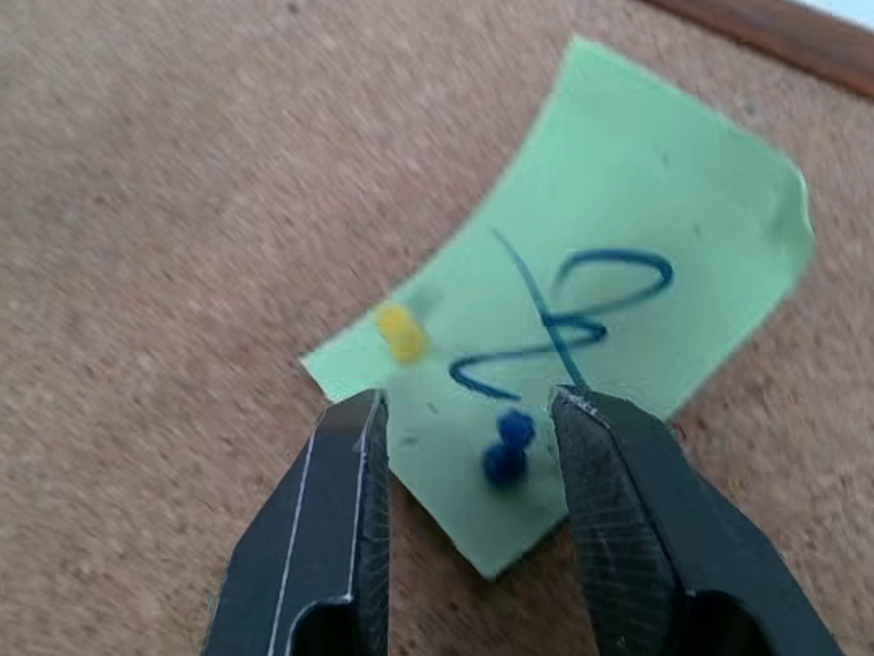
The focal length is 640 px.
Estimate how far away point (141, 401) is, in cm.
12.0
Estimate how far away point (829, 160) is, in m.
0.13
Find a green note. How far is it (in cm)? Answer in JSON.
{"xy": [674, 217], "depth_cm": 12.1}
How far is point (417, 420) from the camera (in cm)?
11.0
